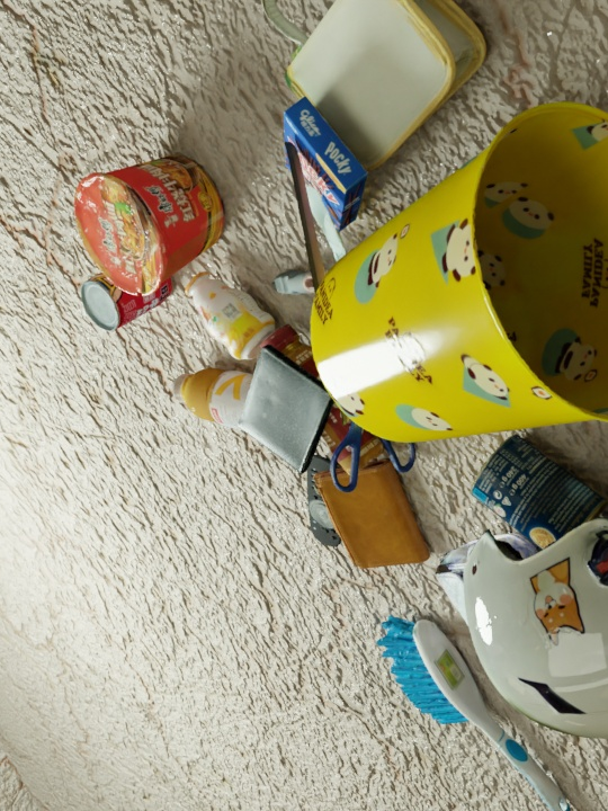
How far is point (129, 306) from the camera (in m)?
1.20
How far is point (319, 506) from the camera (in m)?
1.23
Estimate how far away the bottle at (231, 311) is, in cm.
115.6
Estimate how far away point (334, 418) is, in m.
1.10
